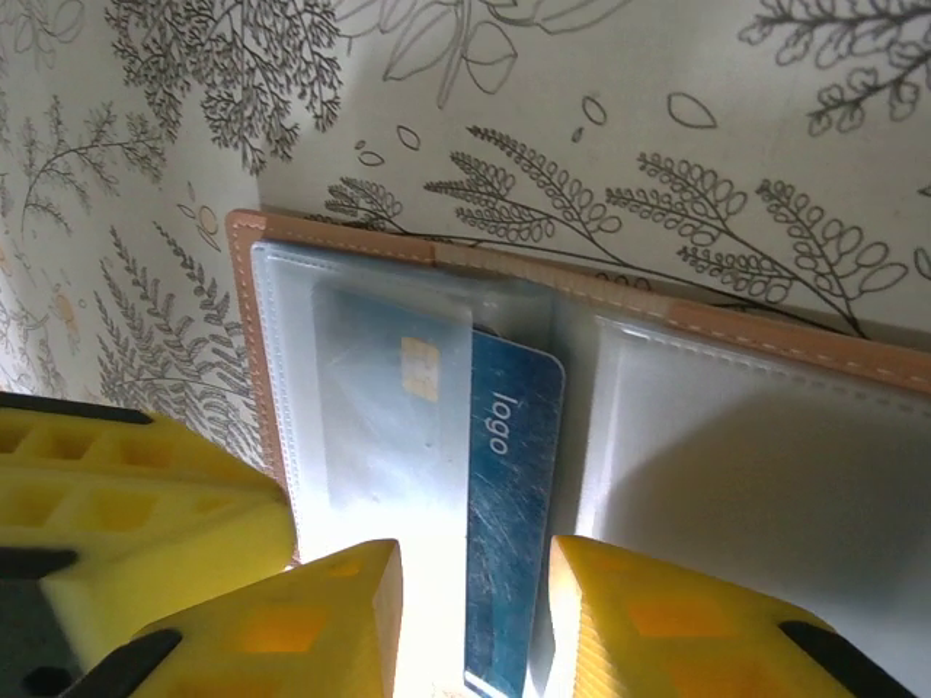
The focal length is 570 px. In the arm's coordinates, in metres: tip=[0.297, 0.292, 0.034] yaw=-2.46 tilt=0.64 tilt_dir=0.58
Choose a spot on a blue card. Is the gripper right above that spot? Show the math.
Blue card: pixel (512, 482)
Going straight down, the gripper lands at: (519, 522)
Error right in the image ~ -0.002 m
Error up in the image ~ 0.008 m
Image right, in the arm's axes = (cos(yaw), sin(yaw)) = (cos(-2.46), sin(-2.46)) = (-0.777, -0.630)
Image up, in the arm's axes = (-sin(yaw), cos(yaw)) = (0.630, -0.777)
Move = error right * image right + error up * image up = -0.002 * (-0.777, -0.630) + 0.008 * (0.630, -0.777) = (0.007, -0.005) m
Target = tip + move = (0.297, 0.292) + (0.007, -0.005) = (0.304, 0.287) m
Distance to move = sqrt(0.007**2 + (-0.005)**2) = 0.009 m
Lined up (within 0.02 m)? 0.009 < 0.02, so yes
